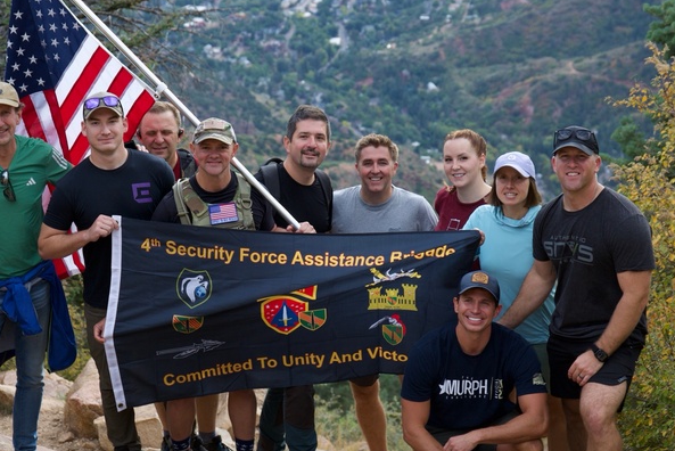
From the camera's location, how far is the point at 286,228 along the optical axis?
25.2 feet

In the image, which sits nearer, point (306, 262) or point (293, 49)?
point (306, 262)

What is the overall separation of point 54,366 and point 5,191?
1215 mm

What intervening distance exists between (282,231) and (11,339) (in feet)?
6.18

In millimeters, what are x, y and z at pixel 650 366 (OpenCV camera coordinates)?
(1988, 893, 7343)

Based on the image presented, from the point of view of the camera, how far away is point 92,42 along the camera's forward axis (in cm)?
812

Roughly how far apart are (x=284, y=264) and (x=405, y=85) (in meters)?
65.7

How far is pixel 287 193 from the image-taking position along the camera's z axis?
7.73 m

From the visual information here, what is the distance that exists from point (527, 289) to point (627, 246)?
2.63 ft

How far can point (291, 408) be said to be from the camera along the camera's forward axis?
768 cm

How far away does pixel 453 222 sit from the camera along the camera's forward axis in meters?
7.90

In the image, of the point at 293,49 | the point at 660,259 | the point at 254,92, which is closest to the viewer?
the point at 660,259

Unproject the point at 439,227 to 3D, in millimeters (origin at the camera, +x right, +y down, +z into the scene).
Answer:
(713, 11, 7974)

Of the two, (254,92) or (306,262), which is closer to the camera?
(306,262)

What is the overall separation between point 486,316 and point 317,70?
227ft

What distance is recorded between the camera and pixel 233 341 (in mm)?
7480

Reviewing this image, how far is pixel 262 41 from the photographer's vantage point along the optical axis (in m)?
76.1

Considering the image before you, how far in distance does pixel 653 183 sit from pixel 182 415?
572 centimetres

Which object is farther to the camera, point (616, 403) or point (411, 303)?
point (411, 303)

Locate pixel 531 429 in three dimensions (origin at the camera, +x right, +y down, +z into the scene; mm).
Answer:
(1120, 1185, 6671)

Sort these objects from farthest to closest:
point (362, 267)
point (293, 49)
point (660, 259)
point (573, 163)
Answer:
point (293, 49), point (660, 259), point (362, 267), point (573, 163)

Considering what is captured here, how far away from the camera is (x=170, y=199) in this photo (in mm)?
7278

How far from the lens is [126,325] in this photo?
732 centimetres
